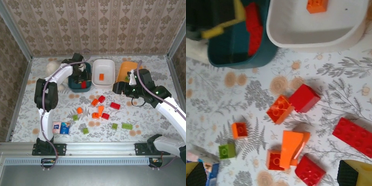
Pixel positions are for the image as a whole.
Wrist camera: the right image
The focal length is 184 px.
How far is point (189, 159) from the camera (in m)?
0.468
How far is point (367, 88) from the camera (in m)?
0.282
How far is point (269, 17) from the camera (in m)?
0.326
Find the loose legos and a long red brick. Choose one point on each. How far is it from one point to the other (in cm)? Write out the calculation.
Loose legos: pixel (292, 147), depth ≈ 30.7 cm
Long red brick: pixel (357, 136), depth ≈ 26.4 cm
Difference across the image ≈ 9.3 cm
Depth difference = 30.7 - 26.4 = 4.3 cm
Straight-line distance = sqrt(difference across the image^2 + depth difference^2) = sqrt(9.3^2 + 4.3^2) = 10.2 cm
